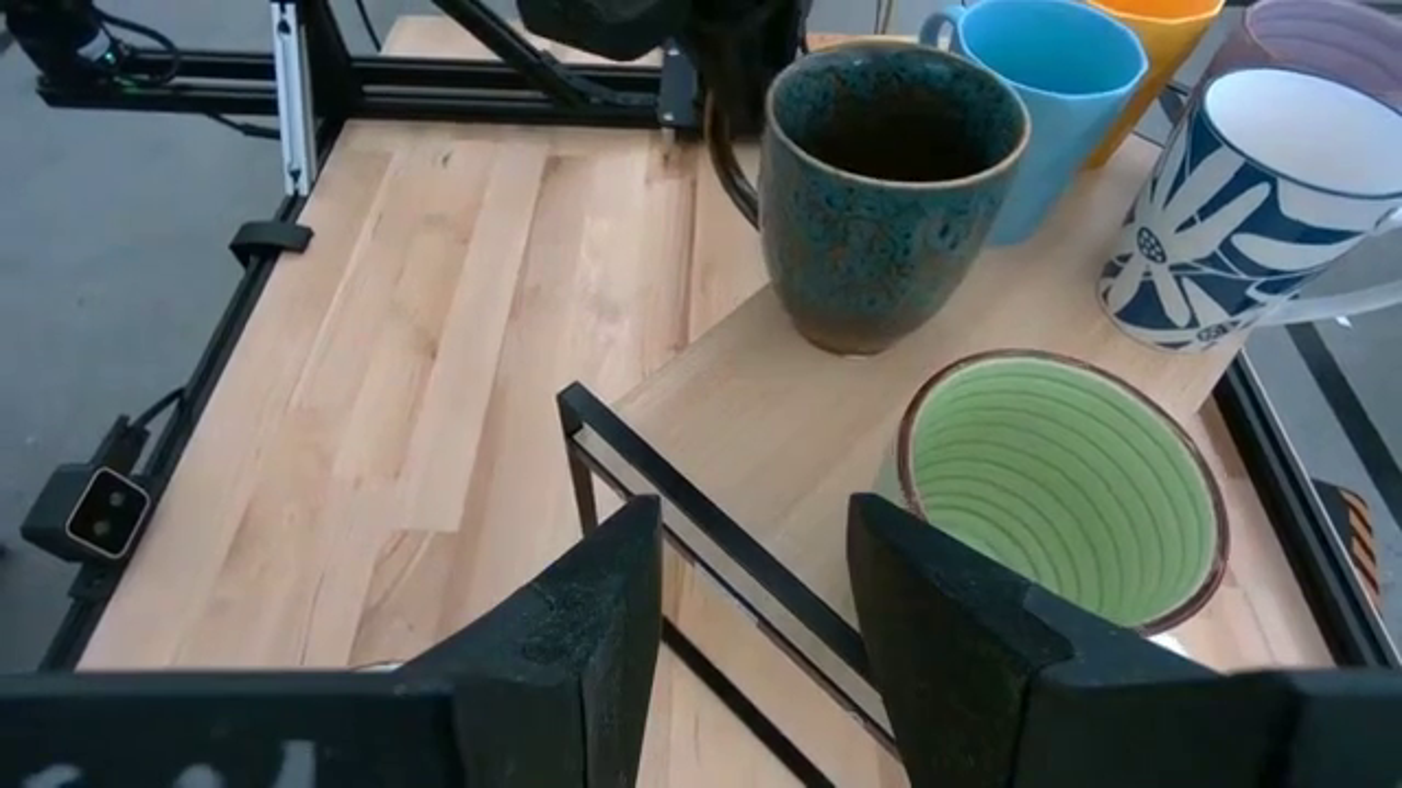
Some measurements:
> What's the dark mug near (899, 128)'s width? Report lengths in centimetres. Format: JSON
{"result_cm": 9.2}
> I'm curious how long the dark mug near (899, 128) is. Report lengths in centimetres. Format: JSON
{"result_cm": 13.1}
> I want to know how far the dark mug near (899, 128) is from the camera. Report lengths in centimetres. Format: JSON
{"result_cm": 31.2}
